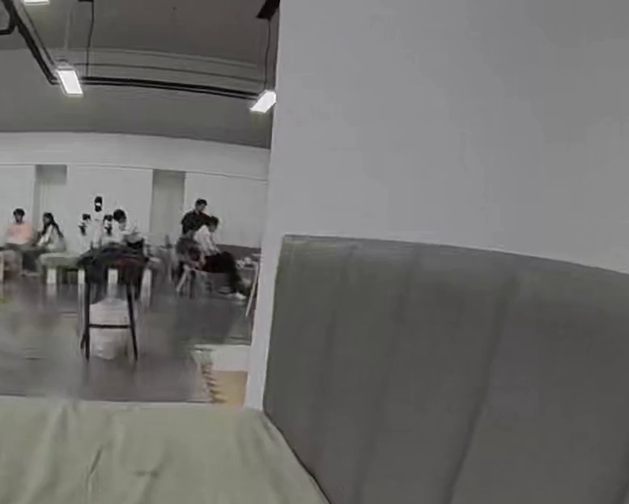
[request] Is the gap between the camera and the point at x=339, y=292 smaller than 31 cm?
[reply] No
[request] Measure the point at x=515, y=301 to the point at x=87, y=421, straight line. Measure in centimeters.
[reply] roughly 74.4 cm
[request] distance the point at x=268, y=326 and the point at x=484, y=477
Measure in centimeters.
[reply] 102.9 cm
